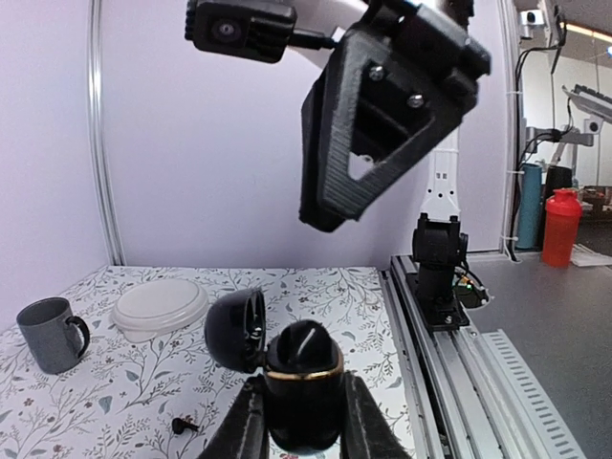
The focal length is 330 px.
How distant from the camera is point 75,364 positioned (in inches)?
14.48

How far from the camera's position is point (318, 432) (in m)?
0.069

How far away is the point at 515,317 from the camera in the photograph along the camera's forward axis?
0.431 meters

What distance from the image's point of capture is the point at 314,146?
0.456ft

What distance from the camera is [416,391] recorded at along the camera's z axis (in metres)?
0.331

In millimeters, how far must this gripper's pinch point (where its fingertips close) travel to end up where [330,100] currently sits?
108

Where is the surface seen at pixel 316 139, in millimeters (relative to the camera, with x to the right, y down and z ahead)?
(6, -38, 141)

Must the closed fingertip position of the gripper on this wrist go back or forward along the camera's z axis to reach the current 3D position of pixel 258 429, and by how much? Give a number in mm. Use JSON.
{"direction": "back", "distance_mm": 30}

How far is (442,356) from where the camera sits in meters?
0.380

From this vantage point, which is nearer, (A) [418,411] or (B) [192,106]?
(A) [418,411]

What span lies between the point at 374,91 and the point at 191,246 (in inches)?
29.11

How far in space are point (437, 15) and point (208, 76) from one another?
66.7 cm

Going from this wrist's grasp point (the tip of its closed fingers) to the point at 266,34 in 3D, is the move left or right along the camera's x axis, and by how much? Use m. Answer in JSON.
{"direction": "left", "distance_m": 0.018}

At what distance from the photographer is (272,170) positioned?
0.716 meters

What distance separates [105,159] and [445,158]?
80.7 centimetres

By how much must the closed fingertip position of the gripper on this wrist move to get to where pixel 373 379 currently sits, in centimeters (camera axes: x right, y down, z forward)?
(8.4, 13.2, 26.3)

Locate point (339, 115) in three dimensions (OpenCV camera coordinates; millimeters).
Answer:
(14, -42, 120)

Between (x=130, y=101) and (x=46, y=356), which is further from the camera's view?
(x=130, y=101)

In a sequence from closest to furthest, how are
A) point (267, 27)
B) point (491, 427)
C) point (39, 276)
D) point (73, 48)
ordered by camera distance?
point (267, 27) → point (491, 427) → point (39, 276) → point (73, 48)

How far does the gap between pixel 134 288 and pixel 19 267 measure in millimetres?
270

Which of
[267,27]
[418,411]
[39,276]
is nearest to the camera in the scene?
[267,27]

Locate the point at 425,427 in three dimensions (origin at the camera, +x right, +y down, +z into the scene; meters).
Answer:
(0.125, 0.208, 0.276)

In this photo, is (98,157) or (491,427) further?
(98,157)

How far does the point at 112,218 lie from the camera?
79.2 cm

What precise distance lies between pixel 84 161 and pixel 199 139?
0.327 m

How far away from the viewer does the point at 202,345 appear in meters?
0.443

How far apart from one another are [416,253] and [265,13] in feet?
1.368
